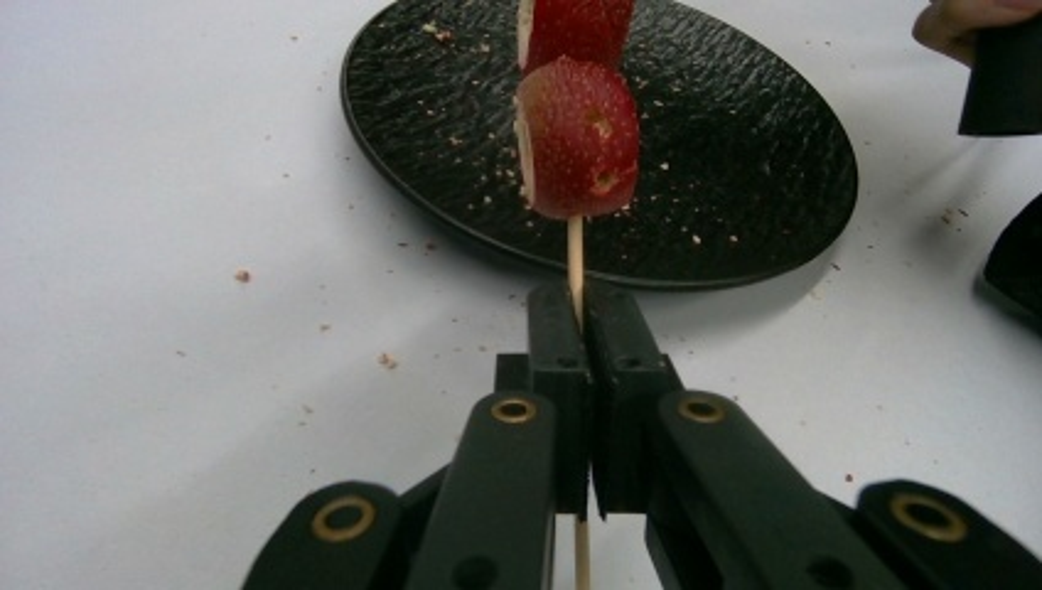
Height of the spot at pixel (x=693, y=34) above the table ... 18 millimeters.
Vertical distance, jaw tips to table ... 45 millimeters.
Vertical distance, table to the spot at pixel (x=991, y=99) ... 64 millimeters.
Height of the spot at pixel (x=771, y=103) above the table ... 16 millimeters.
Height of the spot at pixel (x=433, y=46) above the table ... 15 millimeters.
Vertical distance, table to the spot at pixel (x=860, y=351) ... 0 millimeters.
